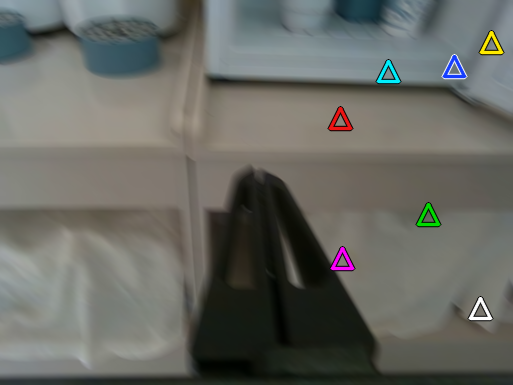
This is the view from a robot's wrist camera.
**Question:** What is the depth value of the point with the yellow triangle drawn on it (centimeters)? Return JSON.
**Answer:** {"estimate_cm": 44.1}

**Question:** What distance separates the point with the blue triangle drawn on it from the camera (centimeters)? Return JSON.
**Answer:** {"estimate_cm": 49.4}

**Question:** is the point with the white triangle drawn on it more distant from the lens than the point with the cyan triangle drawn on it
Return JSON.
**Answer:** {"estimate": true}

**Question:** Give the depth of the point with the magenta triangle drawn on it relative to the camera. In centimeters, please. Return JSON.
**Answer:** {"estimate_cm": 68.6}

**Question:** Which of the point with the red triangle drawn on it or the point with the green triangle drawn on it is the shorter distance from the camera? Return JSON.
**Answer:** {"estimate": "point with the red triangle drawn on it"}

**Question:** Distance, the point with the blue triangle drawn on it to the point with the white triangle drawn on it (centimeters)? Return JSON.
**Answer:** {"estimate_cm": 54.2}

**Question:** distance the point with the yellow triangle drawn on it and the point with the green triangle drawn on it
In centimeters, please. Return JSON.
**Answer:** {"estimate_cm": 29.7}

